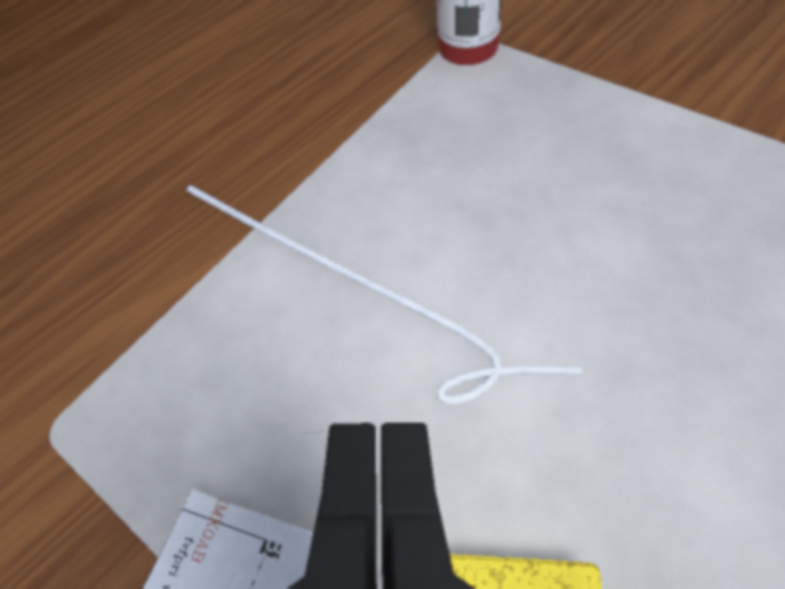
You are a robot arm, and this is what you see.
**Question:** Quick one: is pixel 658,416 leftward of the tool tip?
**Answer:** no

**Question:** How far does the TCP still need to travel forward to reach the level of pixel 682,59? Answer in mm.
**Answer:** roughly 338 millimetres

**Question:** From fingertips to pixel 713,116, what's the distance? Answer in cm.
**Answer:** roughly 36.0 centimetres

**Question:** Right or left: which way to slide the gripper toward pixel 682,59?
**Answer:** right

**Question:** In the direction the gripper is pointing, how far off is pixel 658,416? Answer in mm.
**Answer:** roughly 136 millimetres

